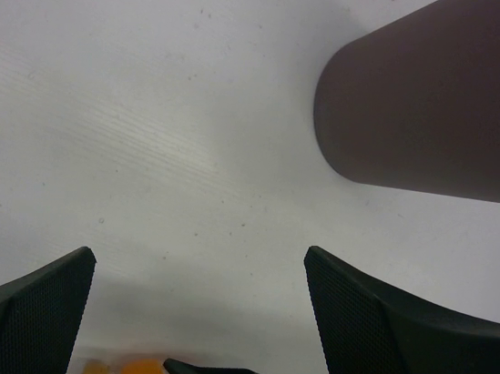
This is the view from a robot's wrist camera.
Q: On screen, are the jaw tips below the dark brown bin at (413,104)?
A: yes
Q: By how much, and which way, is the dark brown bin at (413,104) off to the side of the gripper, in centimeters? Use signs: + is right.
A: +15.8
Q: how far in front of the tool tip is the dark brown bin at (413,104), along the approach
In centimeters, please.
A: 15.5
